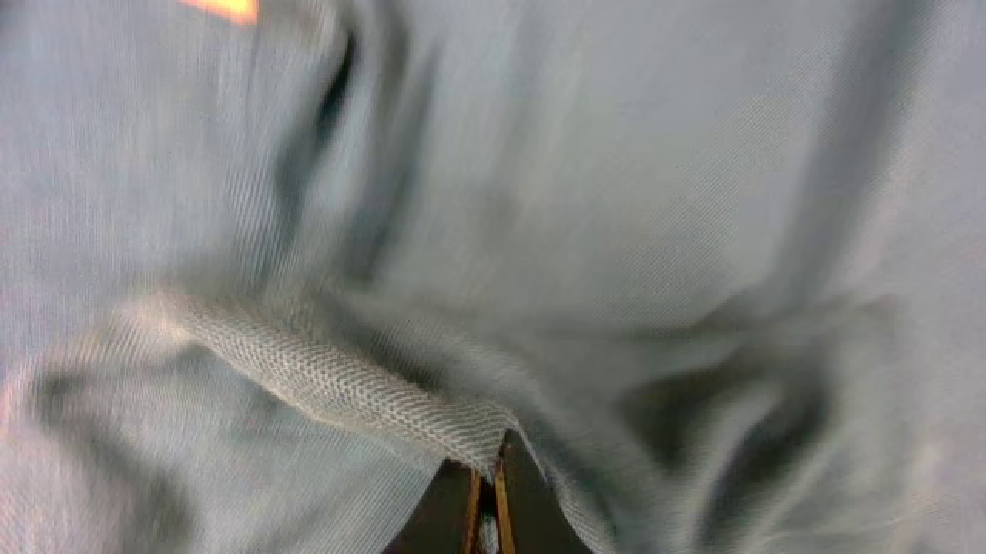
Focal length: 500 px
Query: what depth is the garment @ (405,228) at
Use cm. A rough figure will do.
Result: 15 centimeters
Query: Looking at the gripper, is the garment off to its left or its right?
Result: left
